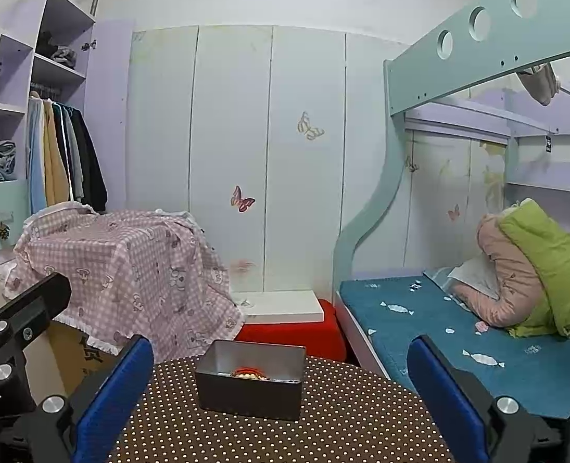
How far back from the lens is point 38,348?
about 0.9 m
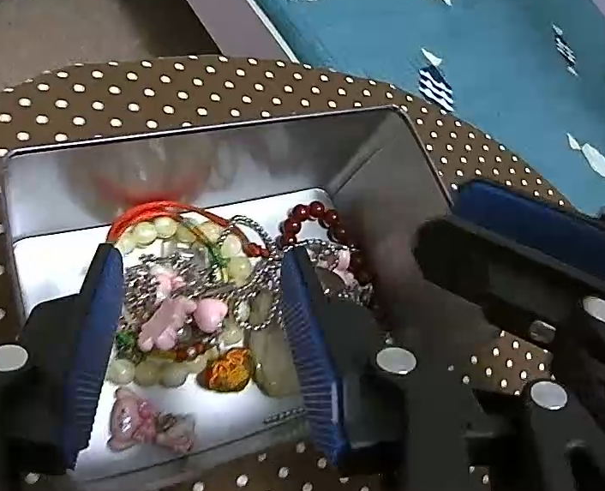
How far back from the lens is point 421,307?
about 0.2 m
